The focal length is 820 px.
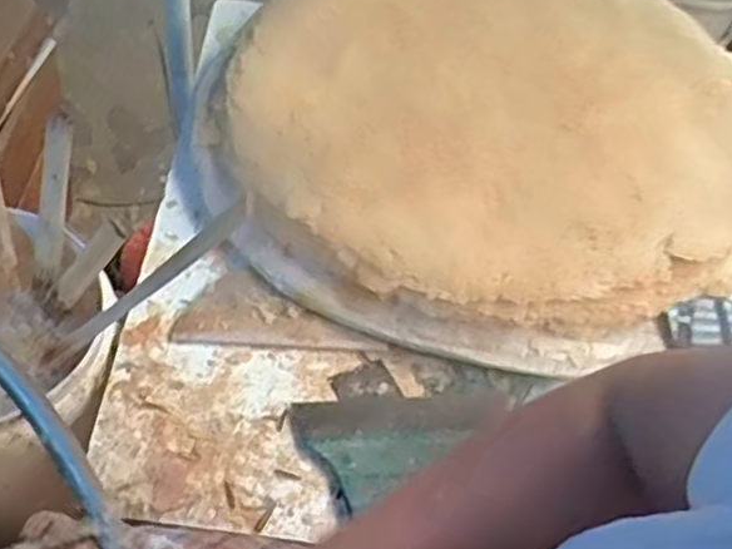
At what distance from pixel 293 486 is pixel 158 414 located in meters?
0.145

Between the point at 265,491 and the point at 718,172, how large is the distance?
644mm

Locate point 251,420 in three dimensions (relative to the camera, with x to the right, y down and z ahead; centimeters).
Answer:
(-10.9, 13.8, 76.2)

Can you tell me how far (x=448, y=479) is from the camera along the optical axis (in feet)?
1.398

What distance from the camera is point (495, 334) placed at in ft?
2.682

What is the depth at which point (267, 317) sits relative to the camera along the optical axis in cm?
82.6

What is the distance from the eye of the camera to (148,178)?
1.801 m

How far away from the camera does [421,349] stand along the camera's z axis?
0.815m

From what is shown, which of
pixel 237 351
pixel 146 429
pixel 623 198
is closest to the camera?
pixel 146 429

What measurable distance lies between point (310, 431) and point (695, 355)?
42.2 cm

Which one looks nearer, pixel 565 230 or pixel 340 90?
pixel 565 230

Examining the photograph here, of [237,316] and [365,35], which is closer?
[237,316]

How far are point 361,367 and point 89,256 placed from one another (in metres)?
0.301

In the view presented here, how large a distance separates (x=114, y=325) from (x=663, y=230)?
0.573m

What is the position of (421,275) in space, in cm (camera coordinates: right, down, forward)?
(5.3, 0.1, 79.6)

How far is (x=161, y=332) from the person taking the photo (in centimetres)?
81.2

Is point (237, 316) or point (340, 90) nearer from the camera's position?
point (237, 316)

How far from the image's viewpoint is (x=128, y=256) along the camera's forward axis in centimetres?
166.4

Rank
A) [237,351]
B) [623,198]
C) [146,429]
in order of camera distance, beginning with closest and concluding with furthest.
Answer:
1. [146,429]
2. [237,351]
3. [623,198]

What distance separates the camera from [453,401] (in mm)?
795

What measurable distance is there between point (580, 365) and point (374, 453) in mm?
221

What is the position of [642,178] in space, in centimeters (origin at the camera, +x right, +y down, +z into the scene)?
(30.2, -10.4, 93.2)

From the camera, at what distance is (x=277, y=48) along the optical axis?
980mm
